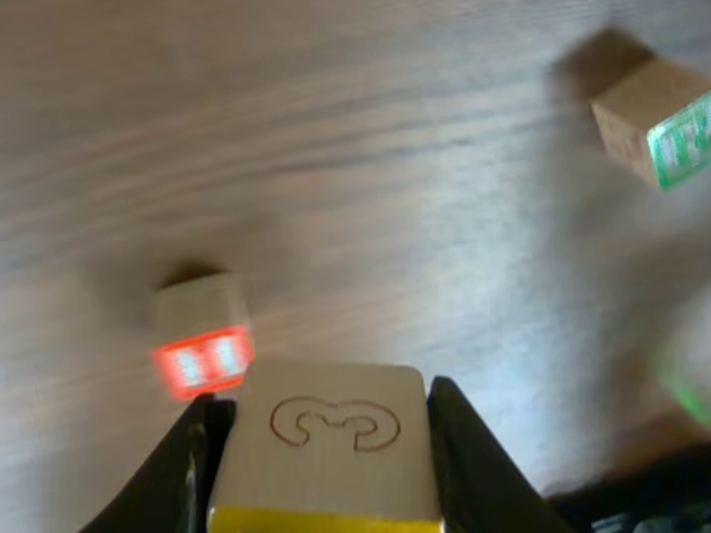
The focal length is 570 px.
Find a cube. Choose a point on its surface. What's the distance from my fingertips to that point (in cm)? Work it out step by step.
Where the fingertips would meet: at (305, 421), depth ≈ 9.5 cm
Cube: at (666, 110), depth ≈ 19.6 cm
Forward = object depth - fingertip depth = 19.6 - 9.5 = 10.1 cm
Right of the fingertips ≈ 12.6 cm
Down from the fingertips ≈ -7.3 cm
Total distance = √(forward² + right² + down²) = √(10.1² + 12.6² + (-7.3)²) = 17.7 cm
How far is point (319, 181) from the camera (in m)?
0.205
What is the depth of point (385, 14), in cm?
17.7
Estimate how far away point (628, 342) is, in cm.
31.4
